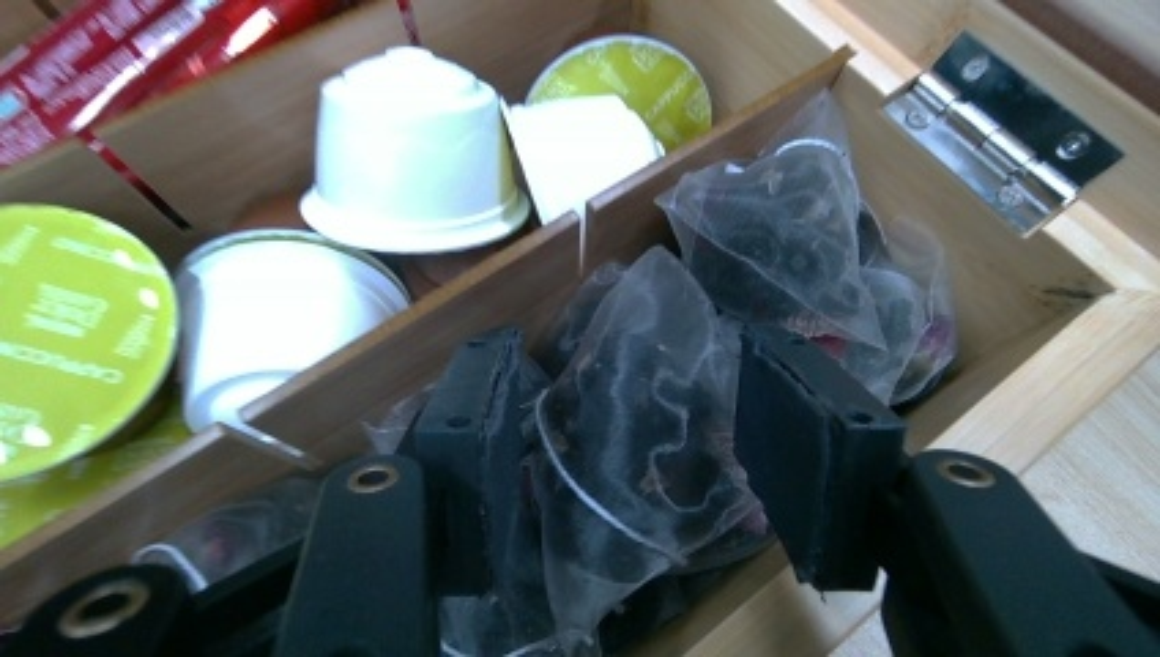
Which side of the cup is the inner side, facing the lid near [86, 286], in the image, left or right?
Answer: Left
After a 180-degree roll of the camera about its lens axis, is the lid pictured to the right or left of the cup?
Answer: Right
